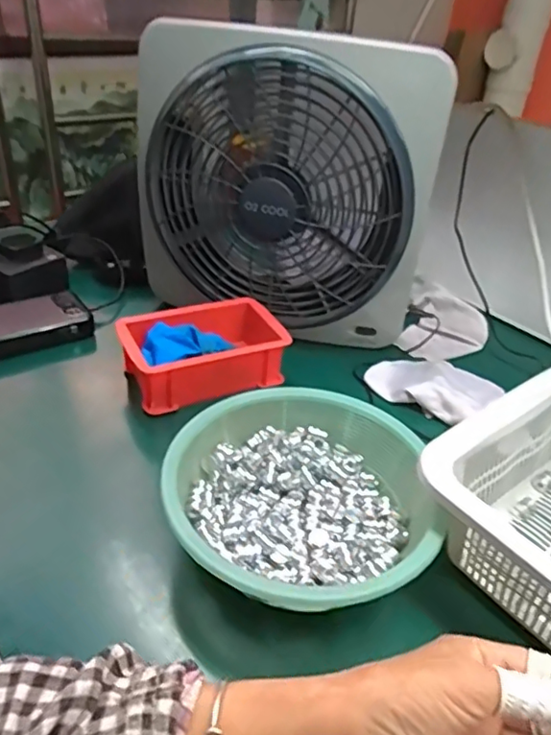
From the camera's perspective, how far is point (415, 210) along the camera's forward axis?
21.43 inches

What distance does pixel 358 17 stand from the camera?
2160 mm

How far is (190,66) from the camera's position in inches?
21.17

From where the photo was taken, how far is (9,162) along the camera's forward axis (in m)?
1.623

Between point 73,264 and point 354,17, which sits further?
point 354,17

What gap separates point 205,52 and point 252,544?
439 millimetres

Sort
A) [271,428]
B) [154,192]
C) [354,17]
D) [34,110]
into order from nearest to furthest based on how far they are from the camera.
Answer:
[271,428] → [154,192] → [34,110] → [354,17]

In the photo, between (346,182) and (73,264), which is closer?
(346,182)

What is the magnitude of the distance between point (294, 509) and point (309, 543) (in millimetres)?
33

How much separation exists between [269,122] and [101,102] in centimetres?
143.8

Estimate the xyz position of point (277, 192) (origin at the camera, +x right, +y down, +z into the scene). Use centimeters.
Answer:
(0.2, -16.7, 55.2)

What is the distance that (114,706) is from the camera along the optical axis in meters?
0.257

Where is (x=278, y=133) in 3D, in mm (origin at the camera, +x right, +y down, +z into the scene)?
(3, -229, 565)

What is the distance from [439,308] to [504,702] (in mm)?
523

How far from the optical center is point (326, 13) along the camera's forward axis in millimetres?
2063

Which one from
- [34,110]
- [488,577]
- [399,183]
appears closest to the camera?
[488,577]

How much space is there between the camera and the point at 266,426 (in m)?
0.467

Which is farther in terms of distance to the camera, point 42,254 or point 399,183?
point 42,254

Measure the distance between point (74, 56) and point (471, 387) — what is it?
1543 mm

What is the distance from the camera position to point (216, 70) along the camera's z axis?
54.8cm

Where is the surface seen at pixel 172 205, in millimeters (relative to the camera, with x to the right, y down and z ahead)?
(-111, -175, 624)

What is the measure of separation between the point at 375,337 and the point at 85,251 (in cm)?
39.4

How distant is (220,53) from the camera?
0.538 m
